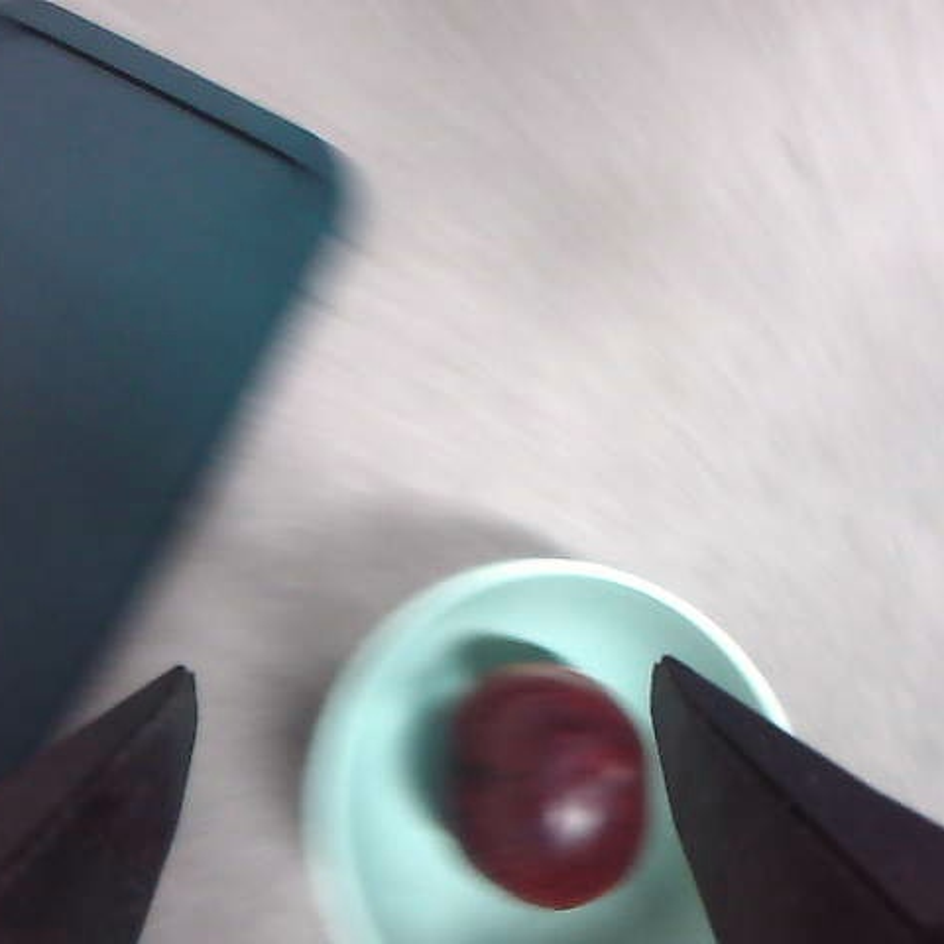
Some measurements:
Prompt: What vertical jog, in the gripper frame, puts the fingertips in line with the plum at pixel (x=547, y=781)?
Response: 3.0 inches down.

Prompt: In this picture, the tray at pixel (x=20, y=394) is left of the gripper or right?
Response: Left.

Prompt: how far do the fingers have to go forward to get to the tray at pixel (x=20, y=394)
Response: 6.9 inches.

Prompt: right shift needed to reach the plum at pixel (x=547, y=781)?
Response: Yes.

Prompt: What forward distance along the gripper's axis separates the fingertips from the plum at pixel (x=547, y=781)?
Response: 2.9 inches.

